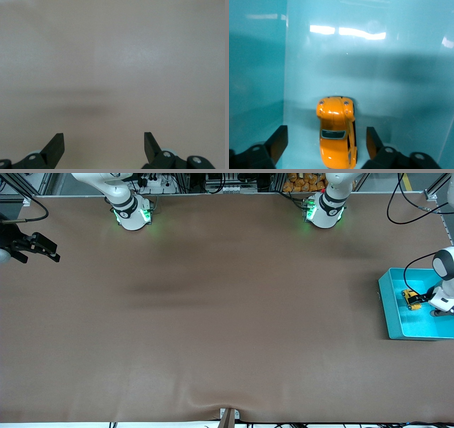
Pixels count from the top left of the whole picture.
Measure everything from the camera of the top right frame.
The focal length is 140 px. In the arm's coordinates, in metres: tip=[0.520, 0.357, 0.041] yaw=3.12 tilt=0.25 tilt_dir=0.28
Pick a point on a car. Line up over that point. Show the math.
Car: pixel (336, 133)
Going straight down, the gripper lands at: (329, 131)
Error right in the image ~ 0.008 m
Error up in the image ~ -0.002 m
Image right, in the arm's axes = (cos(yaw), sin(yaw)) = (cos(3.12), sin(3.12)) = (-1.000, 0.022)
Image up, in the arm's axes = (-sin(yaw), cos(yaw)) = (-0.022, -1.000)
Move = error right * image right + error up * image up = 0.008 * (-1.000, 0.022) + (-0.002) * (-0.022, -1.000) = (-0.008, 0.002) m
Goal = tip + move = (0.520, 0.357) + (-0.008, 0.002) = (0.512, 0.359) m
Length of the move = sqrt((-0.008)**2 + 0.002**2) = 0.008 m
Lined up before the move (within 0.02 m)? 0.008 < 0.02, so yes
